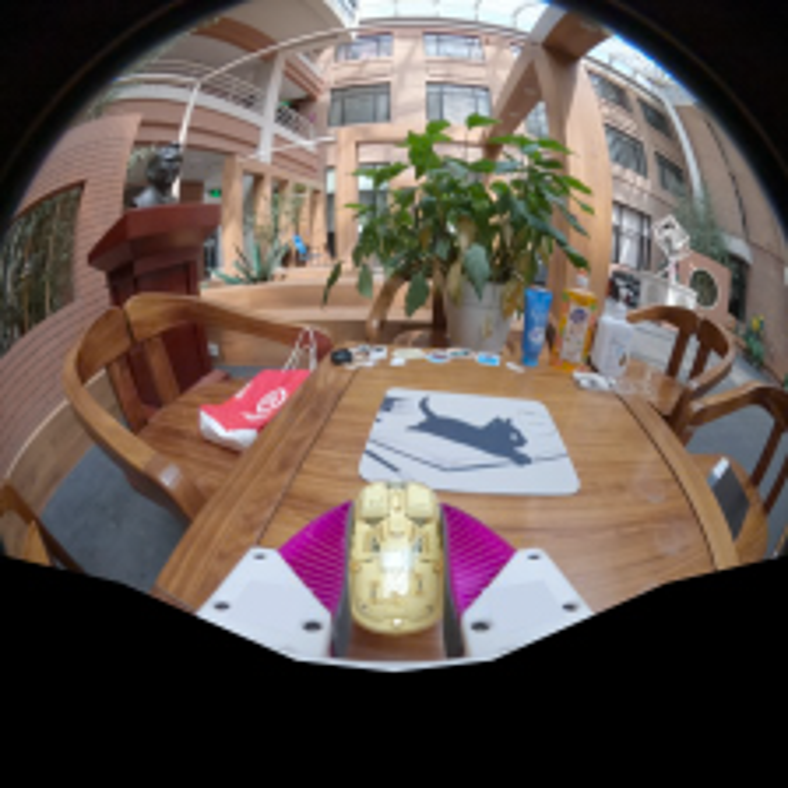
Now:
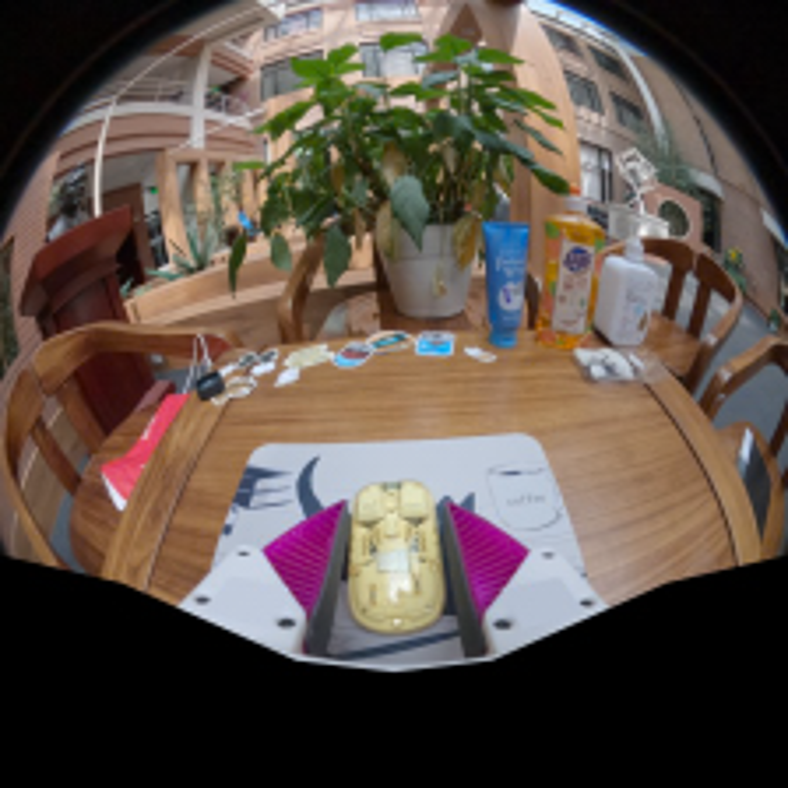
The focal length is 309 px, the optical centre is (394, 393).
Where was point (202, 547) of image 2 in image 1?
[359, 429]
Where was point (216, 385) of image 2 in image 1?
[346, 357]
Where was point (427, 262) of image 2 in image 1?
[480, 310]
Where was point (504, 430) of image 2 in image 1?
[527, 399]
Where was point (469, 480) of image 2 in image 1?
[509, 414]
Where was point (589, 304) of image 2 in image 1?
[584, 344]
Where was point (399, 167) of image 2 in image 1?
[470, 234]
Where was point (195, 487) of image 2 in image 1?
[346, 404]
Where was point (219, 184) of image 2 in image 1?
[281, 203]
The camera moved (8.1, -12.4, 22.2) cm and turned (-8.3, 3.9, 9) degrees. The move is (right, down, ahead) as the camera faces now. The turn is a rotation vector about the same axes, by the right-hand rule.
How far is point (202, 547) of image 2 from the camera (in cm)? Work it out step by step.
Match in image 1: (359, 429)
Lens distortion: too large to triangulate
Depth ≈ 18.5 cm
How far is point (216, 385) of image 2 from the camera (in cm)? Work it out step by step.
Match in image 1: (346, 357)
Lens distortion: too large to triangulate
Depth ≈ 34.2 cm
